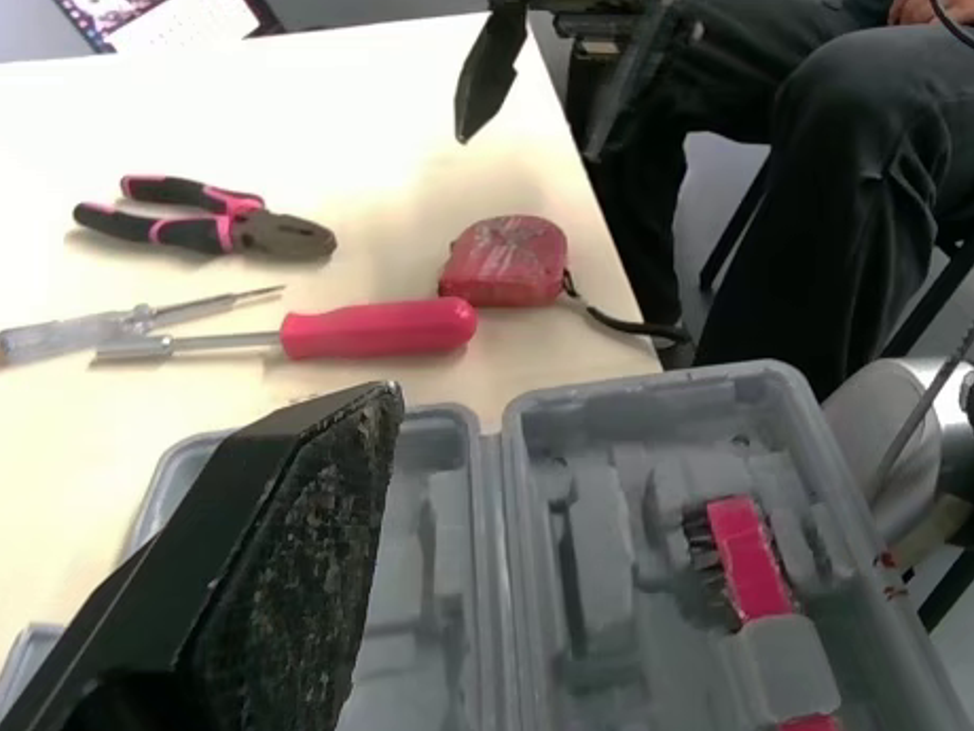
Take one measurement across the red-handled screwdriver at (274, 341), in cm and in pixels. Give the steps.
Real size ≈ 17.0 cm
Edges: (96, 359), (477, 321)
Apparent size = √((477 − 96)² + (359 − 321)²) = 383 px
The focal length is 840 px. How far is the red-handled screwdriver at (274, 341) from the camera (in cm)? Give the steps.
Distance = focal length × real size ÷ apparent size = 840 × 17.0 ÷ 383 = 37.3 cm
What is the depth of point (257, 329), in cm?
38.1
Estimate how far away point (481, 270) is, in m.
0.386
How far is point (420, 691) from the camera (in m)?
0.240
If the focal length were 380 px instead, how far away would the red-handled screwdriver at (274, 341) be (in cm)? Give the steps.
Distance = focal length × real size ÷ apparent size = 380 × 17.0 ÷ 383 = 16.9 cm
